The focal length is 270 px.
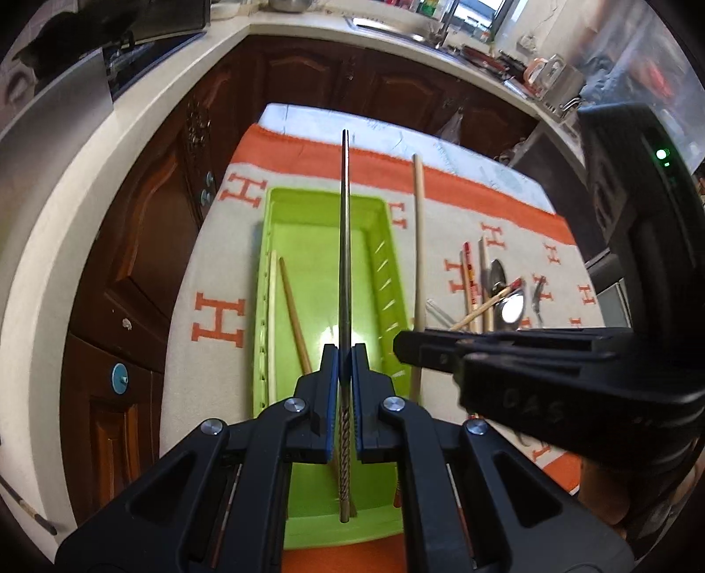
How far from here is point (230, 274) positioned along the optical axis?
0.233 metres

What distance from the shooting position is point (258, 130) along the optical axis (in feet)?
1.054

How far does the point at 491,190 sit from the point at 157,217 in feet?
1.836

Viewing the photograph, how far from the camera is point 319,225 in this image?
0.929 feet

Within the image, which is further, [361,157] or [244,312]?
[361,157]

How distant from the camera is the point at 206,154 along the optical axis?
1.581ft

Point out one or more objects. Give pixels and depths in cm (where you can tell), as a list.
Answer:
- lime green tray [388,246]: 24.9 cm
- pale countertop [79,176]
- metal chopstick [345,246]

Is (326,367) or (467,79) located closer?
(326,367)

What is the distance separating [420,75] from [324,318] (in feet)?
2.792

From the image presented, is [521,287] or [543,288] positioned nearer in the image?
[521,287]

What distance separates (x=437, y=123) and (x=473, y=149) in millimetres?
221

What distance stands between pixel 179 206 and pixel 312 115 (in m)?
0.282

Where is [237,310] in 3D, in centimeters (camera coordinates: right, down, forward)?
(-9.3, 2.9, 22.1)

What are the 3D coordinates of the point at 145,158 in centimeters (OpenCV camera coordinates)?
(-25.1, -14.8, 24.8)

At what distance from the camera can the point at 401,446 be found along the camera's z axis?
2.58 inches

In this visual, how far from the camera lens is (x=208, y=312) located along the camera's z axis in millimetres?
212

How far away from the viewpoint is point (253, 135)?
1.036ft

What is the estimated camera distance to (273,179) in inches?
11.89
